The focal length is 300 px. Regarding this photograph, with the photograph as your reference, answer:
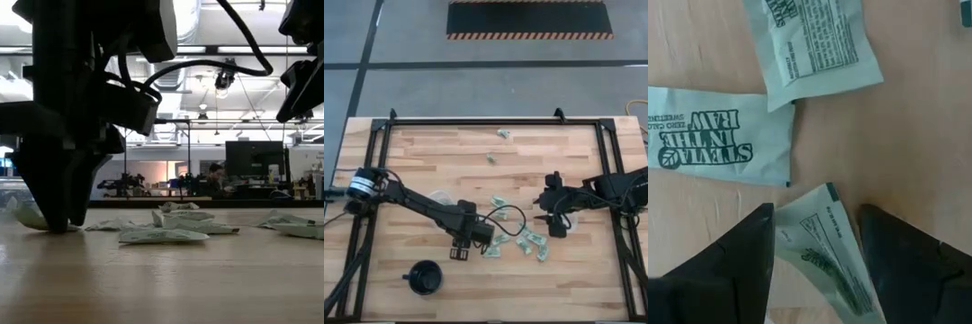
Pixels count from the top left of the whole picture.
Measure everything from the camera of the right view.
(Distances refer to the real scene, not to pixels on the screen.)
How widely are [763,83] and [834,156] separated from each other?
34 millimetres

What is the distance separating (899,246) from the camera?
77 mm

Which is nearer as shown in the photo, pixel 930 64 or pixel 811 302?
pixel 930 64

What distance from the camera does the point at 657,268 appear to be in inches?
4.72

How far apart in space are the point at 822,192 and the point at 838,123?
2.5 cm

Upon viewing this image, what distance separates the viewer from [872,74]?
0.296ft

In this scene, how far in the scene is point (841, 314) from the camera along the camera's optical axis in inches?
4.75

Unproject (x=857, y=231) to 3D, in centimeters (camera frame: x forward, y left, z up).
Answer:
(11.1, -1.7, -2.5)

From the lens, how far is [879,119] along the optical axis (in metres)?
0.10

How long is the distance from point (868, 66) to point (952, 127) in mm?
34

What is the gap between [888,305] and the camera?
3.32 inches

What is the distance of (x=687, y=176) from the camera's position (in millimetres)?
107

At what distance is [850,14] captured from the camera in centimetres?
8.8

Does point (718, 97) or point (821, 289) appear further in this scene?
point (821, 289)

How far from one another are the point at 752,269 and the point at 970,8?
90 millimetres

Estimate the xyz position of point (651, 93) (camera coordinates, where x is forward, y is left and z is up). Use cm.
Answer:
(9.5, 5.2, 2.2)

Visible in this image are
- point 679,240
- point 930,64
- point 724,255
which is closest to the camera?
point 724,255
